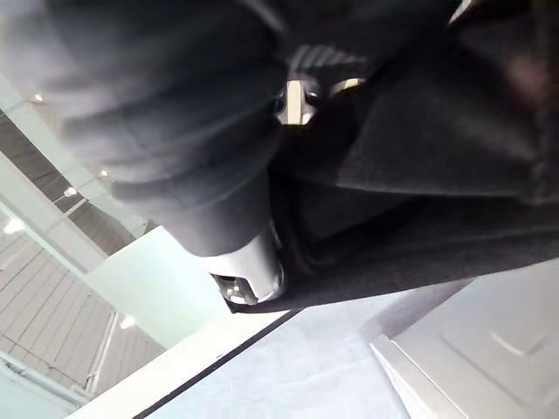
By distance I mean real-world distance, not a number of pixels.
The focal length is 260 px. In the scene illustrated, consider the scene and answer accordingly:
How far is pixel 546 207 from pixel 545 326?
385 mm

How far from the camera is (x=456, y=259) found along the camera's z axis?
7.0cm

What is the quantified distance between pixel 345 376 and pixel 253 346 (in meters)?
0.207

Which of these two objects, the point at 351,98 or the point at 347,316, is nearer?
the point at 351,98

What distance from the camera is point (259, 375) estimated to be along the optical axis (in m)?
0.426

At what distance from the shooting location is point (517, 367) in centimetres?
29.4

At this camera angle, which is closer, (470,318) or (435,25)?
(435,25)

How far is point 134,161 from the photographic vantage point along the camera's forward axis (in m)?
0.043

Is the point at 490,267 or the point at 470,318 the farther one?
the point at 470,318

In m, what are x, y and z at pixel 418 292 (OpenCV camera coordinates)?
(0.239, 0.121, 0.434)

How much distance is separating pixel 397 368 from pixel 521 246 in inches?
14.82

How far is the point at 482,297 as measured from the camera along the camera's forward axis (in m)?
0.380

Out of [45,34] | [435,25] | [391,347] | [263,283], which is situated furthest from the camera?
[391,347]

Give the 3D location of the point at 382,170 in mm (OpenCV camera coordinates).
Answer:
(26, -12, 64)

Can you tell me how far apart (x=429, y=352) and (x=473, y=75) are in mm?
403

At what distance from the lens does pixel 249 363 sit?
41.1 centimetres

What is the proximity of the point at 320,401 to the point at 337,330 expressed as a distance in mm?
165

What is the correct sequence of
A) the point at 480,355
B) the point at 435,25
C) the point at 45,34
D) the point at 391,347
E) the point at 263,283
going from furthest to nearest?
1. the point at 391,347
2. the point at 480,355
3. the point at 263,283
4. the point at 435,25
5. the point at 45,34

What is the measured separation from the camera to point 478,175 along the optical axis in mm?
62

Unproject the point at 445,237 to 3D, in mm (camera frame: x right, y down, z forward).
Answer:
(45, 5, 70)

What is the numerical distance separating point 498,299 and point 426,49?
443 mm

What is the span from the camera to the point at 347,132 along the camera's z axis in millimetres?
63

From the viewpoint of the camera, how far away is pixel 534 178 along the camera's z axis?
60mm
